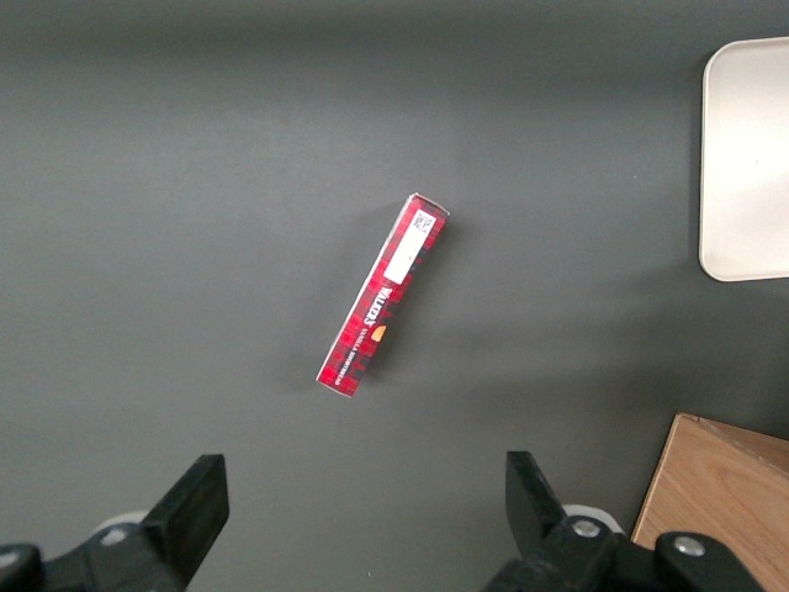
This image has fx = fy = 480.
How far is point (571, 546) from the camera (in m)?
0.092
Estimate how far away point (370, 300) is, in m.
0.480
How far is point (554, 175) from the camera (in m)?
0.542
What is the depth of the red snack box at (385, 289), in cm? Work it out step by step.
Real size ~ 21.7 cm
Edges: (334, 390), (431, 200)
Size in pixels = sqrt((431 - 334)**2 + (390 - 200)**2) = 213 px
Depth = focal length * real size / size in pixels = 480 * 21.7 / 213 = 48.9 cm
